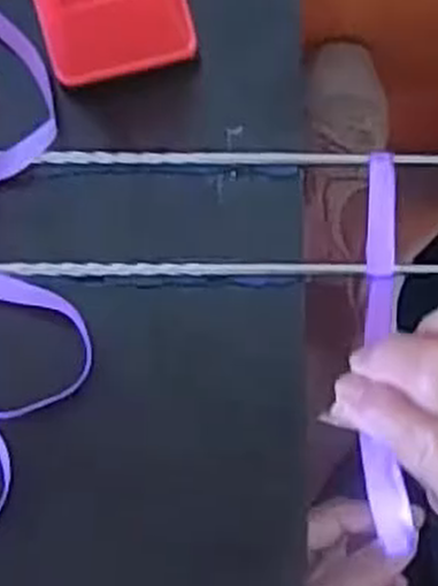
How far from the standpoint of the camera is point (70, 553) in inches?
14.77

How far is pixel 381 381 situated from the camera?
1.016 feet

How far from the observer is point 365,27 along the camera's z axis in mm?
1040

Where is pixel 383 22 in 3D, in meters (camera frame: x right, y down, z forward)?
(0.181, -0.292, 1.035)

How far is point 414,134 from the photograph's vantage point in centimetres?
111.8

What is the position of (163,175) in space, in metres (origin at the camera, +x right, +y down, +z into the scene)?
(-0.023, -0.049, 0.405)

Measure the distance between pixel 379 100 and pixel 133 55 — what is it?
1.911ft

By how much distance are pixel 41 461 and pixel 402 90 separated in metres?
0.822

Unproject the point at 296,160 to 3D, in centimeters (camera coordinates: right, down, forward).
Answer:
(3.4, -5.6, 40.7)

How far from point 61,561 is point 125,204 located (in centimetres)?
15.4

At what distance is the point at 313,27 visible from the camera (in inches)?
41.53

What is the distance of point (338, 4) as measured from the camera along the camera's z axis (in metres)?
1.034

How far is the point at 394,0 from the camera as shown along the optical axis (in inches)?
39.56

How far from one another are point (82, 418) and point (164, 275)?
69 millimetres

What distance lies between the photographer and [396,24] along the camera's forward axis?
40.49 inches

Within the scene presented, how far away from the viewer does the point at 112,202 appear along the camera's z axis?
0.406m
